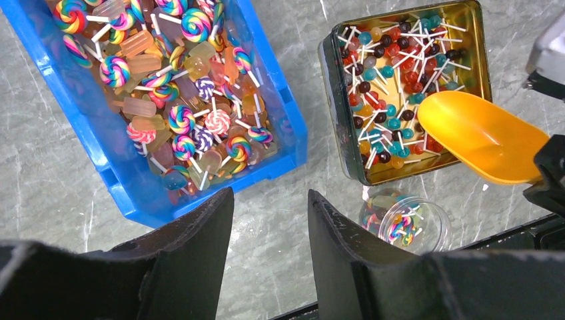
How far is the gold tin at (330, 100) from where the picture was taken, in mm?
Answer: 333 millimeters
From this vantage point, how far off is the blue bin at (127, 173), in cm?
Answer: 22.3 centimeters
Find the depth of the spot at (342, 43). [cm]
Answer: 31.9 centimeters
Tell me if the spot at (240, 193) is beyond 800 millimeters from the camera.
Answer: no
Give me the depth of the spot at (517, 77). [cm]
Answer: 38.5 centimeters
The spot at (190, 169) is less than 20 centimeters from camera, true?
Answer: no
